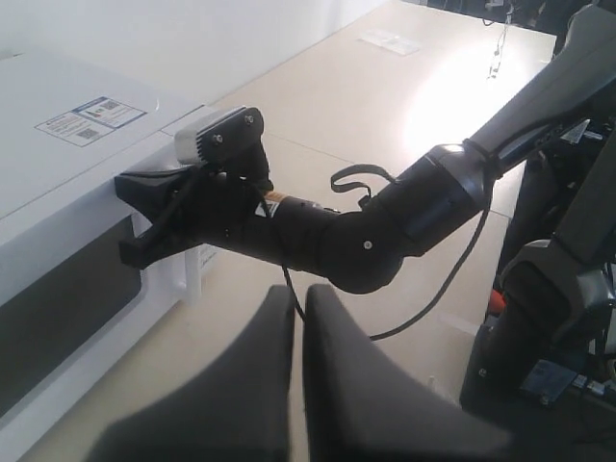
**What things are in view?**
A black robot arm with a gripper and cable, a white box-like object with printed labels, a pale floor and dark equipment on the right.

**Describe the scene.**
A black robot arm reaches in from the right, with its gripper at the edge of a white, box-like object that has a dark front panel. The floor is pale and shiny, and more dark equipment stands on the right. A blurry dark shape rises from the bottom edge of the view.

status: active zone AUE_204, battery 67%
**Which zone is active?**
The active zone is AUE_204.

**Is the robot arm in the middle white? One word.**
No

**Is the point located at column 189, row 277 less than 700 millimetres away from where the picture was taken? (yes/no)**
Yes

**Can you measure pixel column 483, row 254 to pixel column 293, row 416?**
About 406 millimetres

